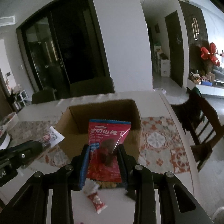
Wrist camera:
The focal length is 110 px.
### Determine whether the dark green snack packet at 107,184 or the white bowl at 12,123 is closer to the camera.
the dark green snack packet

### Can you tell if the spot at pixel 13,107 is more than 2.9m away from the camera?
nope

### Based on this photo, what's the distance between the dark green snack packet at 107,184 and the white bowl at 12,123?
~0.920m

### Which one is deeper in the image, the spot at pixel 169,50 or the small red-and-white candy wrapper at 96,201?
the spot at pixel 169,50

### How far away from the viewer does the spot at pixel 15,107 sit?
~1.608m

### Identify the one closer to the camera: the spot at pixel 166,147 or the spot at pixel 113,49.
the spot at pixel 166,147

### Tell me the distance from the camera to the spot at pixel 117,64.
~1.320m

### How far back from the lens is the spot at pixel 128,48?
~1.174m

